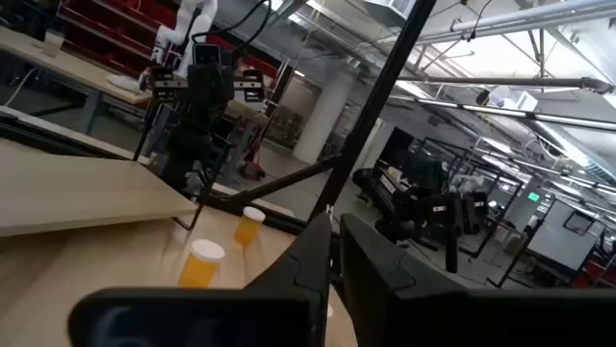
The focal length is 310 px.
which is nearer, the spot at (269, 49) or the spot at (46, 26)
the spot at (46, 26)
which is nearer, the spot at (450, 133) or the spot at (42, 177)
the spot at (42, 177)
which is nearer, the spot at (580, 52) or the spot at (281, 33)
the spot at (580, 52)
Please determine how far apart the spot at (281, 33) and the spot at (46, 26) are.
approx. 3.36 meters
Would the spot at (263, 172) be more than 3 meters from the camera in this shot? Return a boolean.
true
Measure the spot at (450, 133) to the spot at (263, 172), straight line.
approx. 3.13 meters
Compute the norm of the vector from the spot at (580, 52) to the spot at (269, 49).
approx. 3.85 meters
